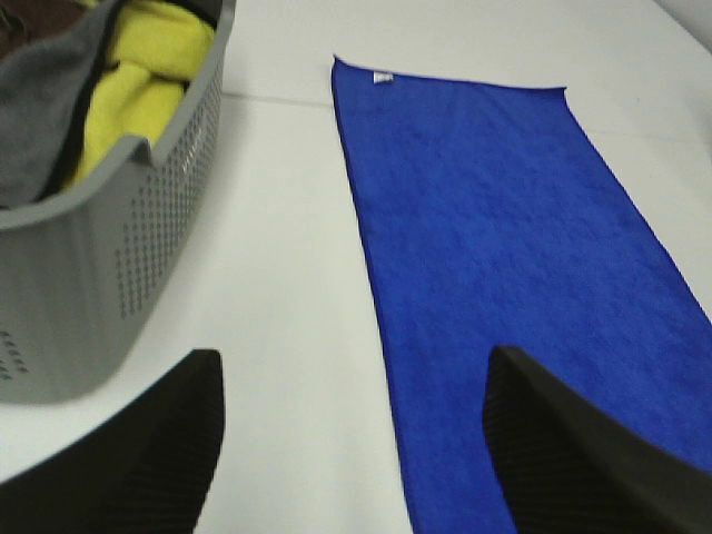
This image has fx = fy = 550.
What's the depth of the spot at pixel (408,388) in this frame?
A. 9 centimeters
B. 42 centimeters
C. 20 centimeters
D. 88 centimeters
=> B
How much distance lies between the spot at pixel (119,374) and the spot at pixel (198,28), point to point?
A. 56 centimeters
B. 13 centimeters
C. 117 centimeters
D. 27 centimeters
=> D
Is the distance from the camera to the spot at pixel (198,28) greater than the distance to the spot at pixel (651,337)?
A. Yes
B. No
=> B
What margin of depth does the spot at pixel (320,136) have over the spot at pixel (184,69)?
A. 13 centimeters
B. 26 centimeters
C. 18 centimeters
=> C
